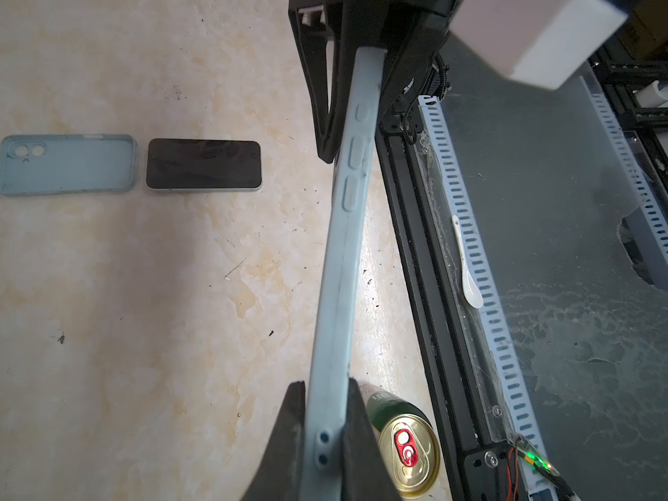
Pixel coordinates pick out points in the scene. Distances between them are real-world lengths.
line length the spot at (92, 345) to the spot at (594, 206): 748 mm.
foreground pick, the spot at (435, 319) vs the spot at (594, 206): The spot at (435, 319).
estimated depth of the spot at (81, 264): 310 mm.
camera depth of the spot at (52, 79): 353 mm.
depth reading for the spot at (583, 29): 72 mm.
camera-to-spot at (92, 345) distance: 294 mm.
